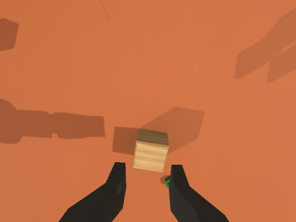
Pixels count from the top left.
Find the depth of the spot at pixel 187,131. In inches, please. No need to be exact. 8 in.
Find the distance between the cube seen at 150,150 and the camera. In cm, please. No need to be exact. 18 cm.
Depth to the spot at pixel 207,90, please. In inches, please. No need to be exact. 7 in.
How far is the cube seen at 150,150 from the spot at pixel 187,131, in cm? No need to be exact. 5 cm.
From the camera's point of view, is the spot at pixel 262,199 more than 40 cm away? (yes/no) No.
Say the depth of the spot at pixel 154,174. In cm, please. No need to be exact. 22 cm.
